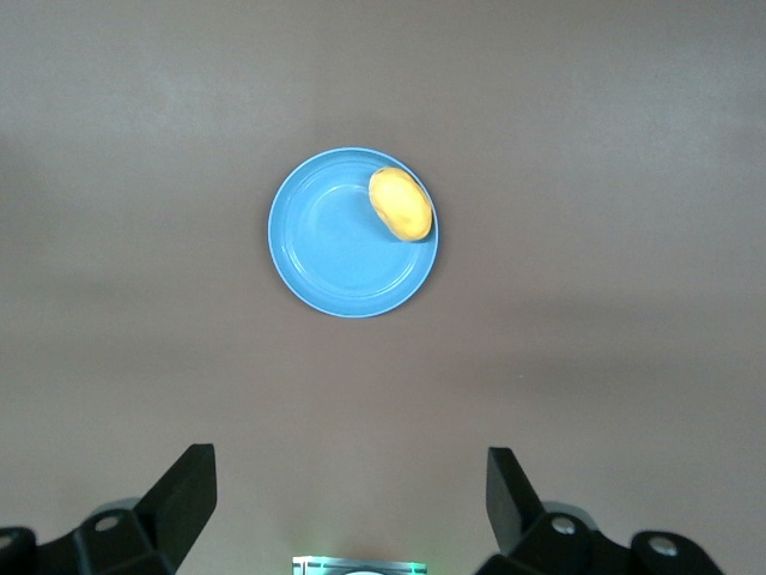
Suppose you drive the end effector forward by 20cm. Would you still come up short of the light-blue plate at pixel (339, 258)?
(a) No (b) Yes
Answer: b
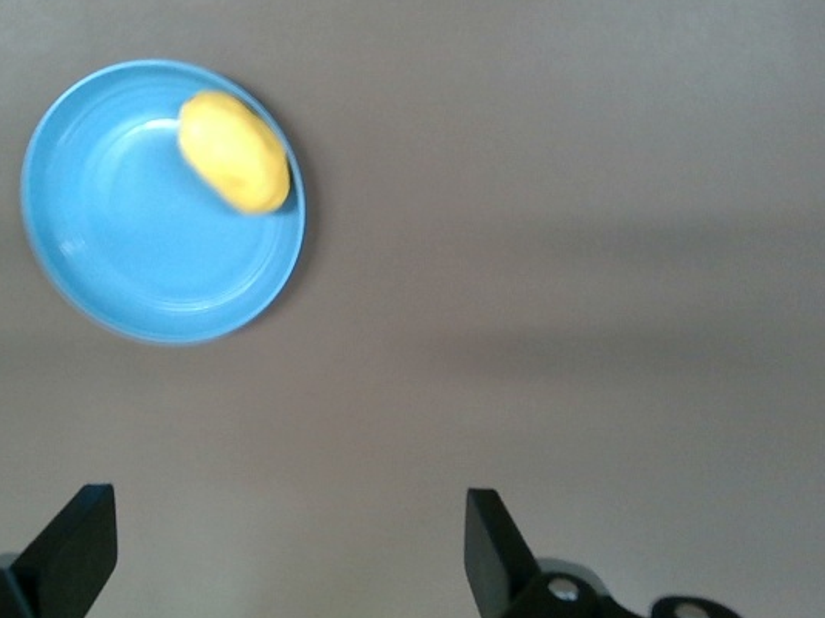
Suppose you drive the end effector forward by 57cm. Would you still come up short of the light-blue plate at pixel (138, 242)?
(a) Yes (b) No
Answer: b
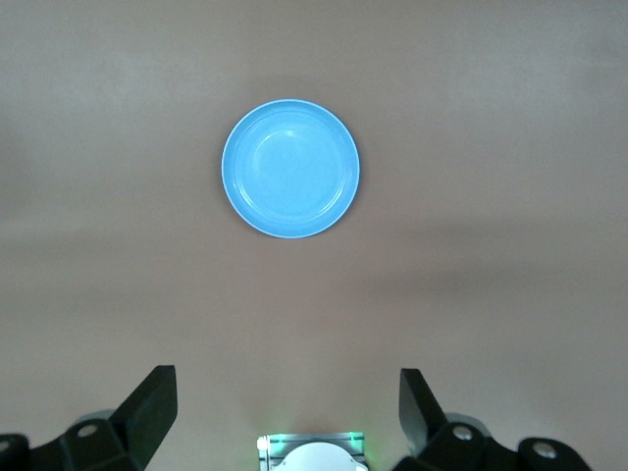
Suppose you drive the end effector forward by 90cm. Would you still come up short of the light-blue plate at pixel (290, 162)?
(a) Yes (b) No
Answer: b
